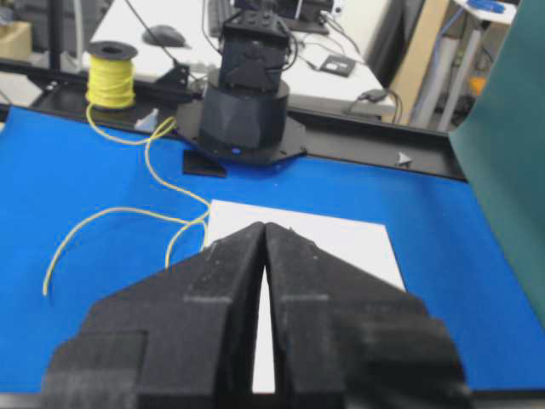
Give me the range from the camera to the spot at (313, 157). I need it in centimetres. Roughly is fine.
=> Maybe 84 centimetres.
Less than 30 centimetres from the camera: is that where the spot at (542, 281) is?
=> No
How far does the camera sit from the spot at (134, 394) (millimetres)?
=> The spot at (134, 394) sits about 64 millimetres away.
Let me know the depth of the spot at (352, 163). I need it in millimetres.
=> That's 851 millimetres.
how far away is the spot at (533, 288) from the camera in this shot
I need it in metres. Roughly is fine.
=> Maybe 0.60 metres.
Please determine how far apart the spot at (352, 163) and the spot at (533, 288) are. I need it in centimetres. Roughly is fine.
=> Best guess: 34 centimetres.
